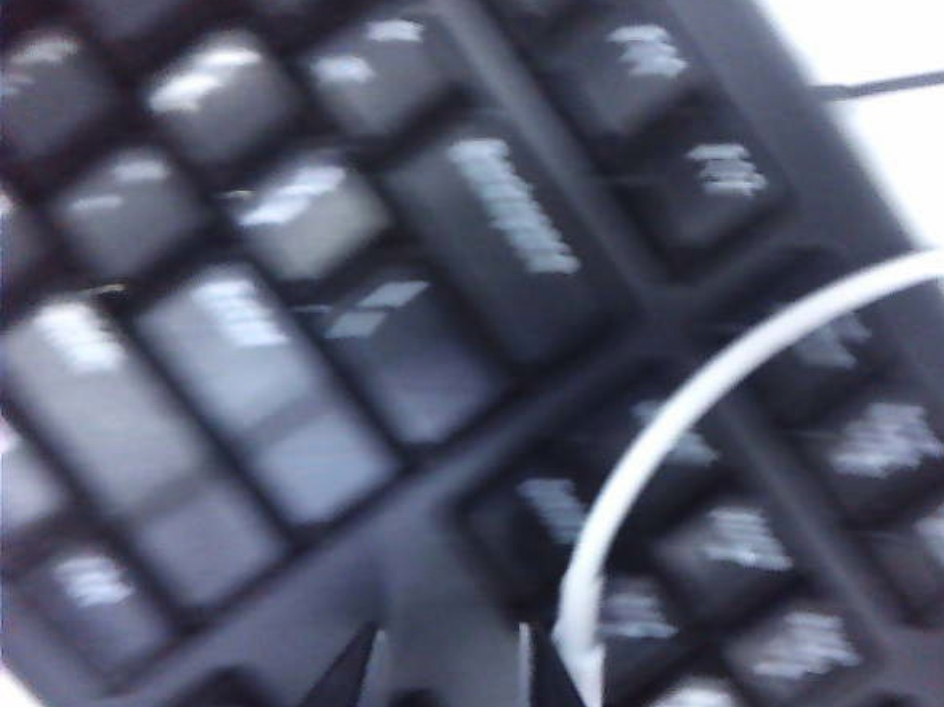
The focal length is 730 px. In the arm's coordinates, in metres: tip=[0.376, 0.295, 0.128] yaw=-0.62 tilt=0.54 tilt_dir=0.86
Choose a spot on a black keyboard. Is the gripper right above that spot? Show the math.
Black keyboard: pixel (372, 246)
Going straight down, the gripper lands at: (457, 601)
Error right in the picture ≈ -0.012 m
Error up in the picture ≈ 0.052 m
Picture right, in the arm's axes = (cos(yaw), sin(yaw)) = (cos(-0.62), sin(-0.62)) = (0.814, -0.581)
Picture up, in the arm's axes = (-sin(yaw), cos(yaw)) = (0.581, 0.814)
Move = error right × picture right + error up × picture up = -0.012 × (0.814, -0.581) + 0.052 × (0.581, 0.814) = (0.020, 0.049) m
New position = tip + move = (0.376, 0.295) + (0.020, 0.049) = (0.396, 0.344) m
Distance to move = √(0.020² + 0.049²) = 0.053 m
Lined up (within 0.02 m)? 0.053 ≥ 0.02, so no
